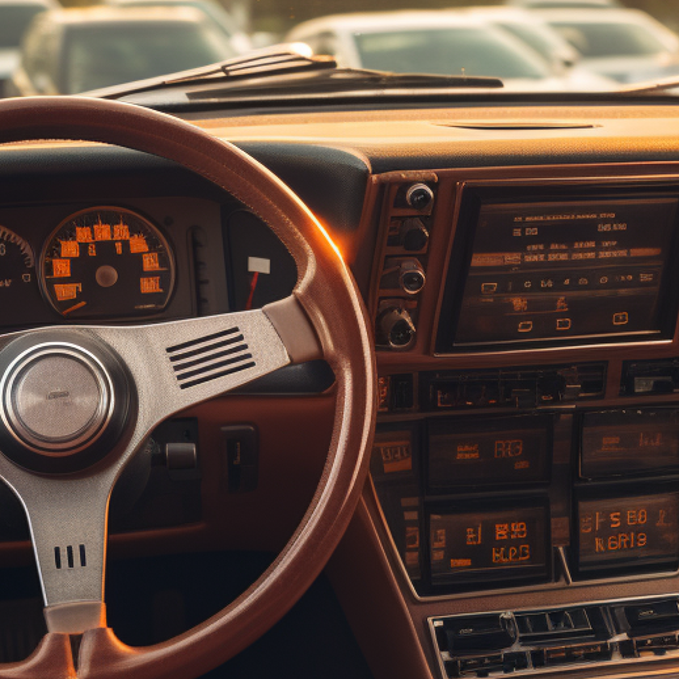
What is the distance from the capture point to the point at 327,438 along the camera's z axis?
2.20 m

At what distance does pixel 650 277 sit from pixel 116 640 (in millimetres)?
1168

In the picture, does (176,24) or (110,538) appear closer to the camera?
(110,538)

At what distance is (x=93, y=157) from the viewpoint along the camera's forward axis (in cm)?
207

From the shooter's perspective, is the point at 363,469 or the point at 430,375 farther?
the point at 430,375

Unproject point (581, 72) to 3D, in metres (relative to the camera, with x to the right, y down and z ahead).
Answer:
(0.86, -0.94, 4.79)

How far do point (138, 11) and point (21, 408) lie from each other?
6308 mm

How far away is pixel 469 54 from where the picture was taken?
302cm

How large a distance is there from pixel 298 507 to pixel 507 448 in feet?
1.29

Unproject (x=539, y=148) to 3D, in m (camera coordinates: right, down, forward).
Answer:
(0.32, -0.31, 2.17)

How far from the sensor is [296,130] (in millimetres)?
2316

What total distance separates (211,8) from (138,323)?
2794mm

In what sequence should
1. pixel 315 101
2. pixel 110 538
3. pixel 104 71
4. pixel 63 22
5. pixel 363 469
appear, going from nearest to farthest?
1. pixel 363 469
2. pixel 110 538
3. pixel 315 101
4. pixel 104 71
5. pixel 63 22

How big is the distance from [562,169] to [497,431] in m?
0.49

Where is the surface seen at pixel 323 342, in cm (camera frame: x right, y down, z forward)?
(-2, 1, 176)

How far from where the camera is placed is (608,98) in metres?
2.90

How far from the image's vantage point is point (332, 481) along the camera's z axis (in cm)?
169

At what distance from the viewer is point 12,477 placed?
169 cm

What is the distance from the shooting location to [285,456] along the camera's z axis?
2.22 meters

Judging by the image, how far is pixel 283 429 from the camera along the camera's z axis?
217 cm

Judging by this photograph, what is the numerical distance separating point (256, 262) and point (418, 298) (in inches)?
10.6

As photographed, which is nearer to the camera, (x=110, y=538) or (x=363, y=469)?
(x=363, y=469)

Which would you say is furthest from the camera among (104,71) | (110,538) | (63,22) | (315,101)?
(63,22)
